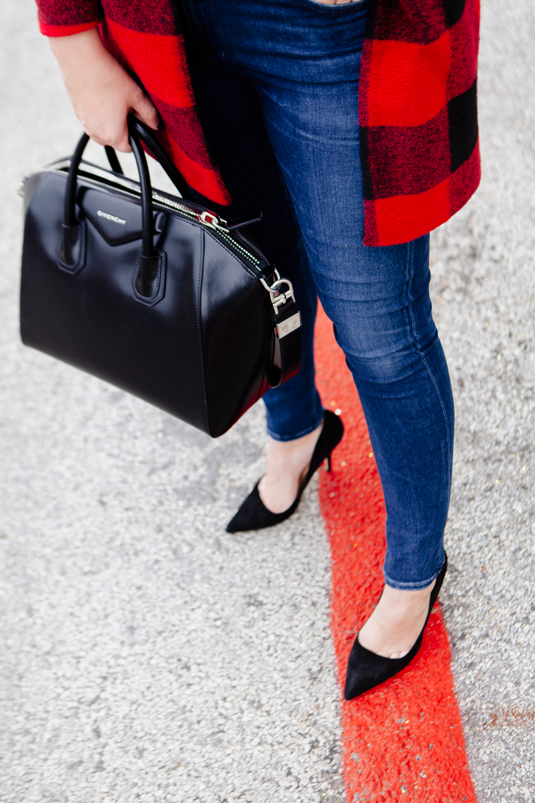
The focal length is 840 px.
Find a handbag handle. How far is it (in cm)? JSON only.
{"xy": [148, 247], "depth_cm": 84.4}
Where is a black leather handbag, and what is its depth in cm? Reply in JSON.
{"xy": [153, 290], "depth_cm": 86.3}
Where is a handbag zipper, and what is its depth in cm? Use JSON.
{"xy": [164, 202], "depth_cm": 87.4}
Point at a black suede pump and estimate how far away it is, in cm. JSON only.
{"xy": [380, 665], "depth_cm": 99.9}
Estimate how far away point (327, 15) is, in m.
0.68
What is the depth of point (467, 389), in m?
1.27
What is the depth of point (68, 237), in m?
0.92
